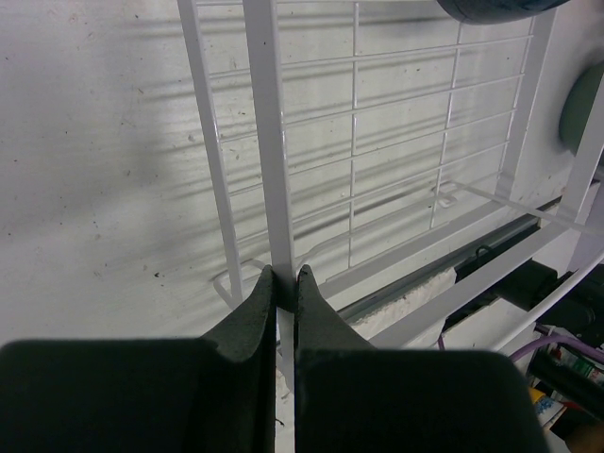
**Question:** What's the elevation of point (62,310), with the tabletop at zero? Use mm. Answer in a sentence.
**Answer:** It's 0 millimetres up.

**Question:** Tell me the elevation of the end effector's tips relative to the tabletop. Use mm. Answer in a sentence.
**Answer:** The tips are 90 millimetres up.

